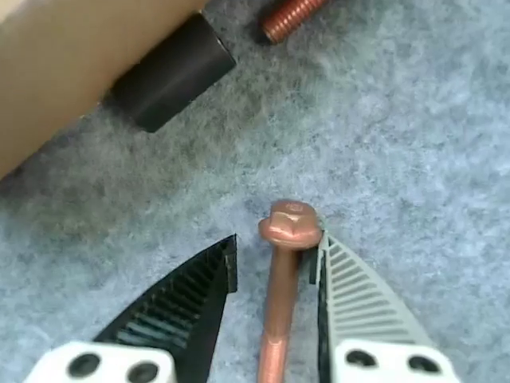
Input: Distance from camera: which is greater, the bolt near (x=280, y=311) or the cardboard box near (x=71, y=56)?
Output: bolt
Input: Check the length of the loose sleeve near (x=170, y=73). I need it in m. Round it.
Output: 0.03
